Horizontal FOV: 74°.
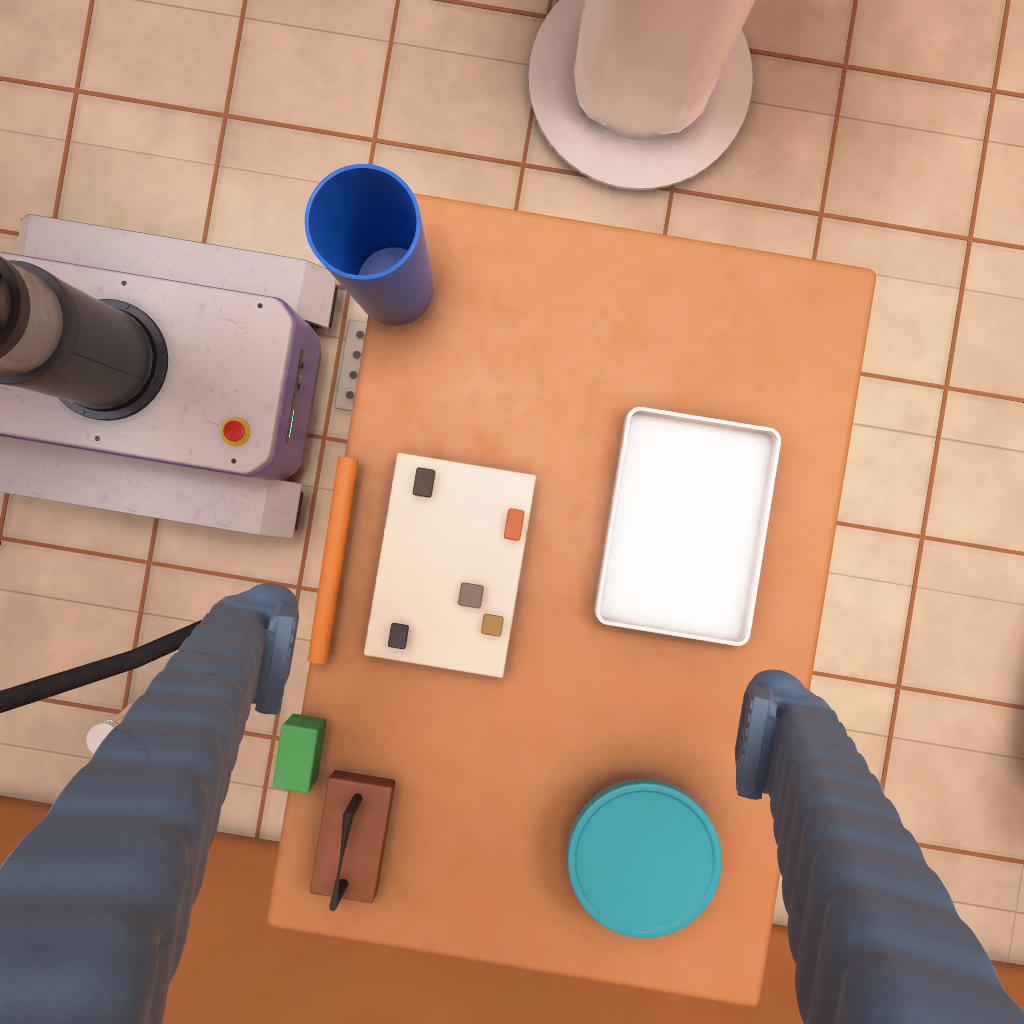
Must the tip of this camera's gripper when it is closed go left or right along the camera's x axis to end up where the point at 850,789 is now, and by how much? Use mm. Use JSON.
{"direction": "right", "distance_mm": 83}

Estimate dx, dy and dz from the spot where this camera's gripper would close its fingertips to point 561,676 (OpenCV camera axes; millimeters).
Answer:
(38, 57, 241)

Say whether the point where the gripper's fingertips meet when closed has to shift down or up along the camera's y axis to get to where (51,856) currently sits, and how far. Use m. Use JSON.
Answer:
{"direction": "up", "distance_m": 0.028}

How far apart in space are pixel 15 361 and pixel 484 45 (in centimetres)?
105.8

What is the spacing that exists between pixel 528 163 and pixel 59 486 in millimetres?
1071

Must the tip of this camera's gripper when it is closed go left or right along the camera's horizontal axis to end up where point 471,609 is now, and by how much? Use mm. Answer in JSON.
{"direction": "left", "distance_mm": 33}

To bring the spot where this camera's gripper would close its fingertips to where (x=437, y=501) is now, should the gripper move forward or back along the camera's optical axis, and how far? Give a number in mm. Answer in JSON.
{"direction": "forward", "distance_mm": 229}

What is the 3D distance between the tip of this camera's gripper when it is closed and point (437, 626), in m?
0.237

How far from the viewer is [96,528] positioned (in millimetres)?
1335

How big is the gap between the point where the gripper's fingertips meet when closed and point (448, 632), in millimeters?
235

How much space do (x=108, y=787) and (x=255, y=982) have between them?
108.6cm

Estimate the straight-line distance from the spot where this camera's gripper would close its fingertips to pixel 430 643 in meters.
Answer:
0.239

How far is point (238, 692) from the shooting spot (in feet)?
0.562

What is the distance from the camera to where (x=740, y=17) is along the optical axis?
1007 millimetres

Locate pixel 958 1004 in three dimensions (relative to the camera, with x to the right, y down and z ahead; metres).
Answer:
(0.059, 0.065, 0.089)

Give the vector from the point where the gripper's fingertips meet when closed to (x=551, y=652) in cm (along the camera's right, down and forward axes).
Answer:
(3.0, 3.8, 24.1)

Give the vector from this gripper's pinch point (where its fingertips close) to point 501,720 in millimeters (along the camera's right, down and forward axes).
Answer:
(-10, 92, 241)

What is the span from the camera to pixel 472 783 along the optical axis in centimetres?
53.5

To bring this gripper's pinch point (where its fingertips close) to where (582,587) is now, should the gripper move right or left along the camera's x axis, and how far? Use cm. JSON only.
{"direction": "right", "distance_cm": 5.4}

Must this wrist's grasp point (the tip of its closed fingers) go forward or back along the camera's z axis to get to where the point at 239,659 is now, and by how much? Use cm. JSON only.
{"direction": "back", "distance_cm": 9.6}
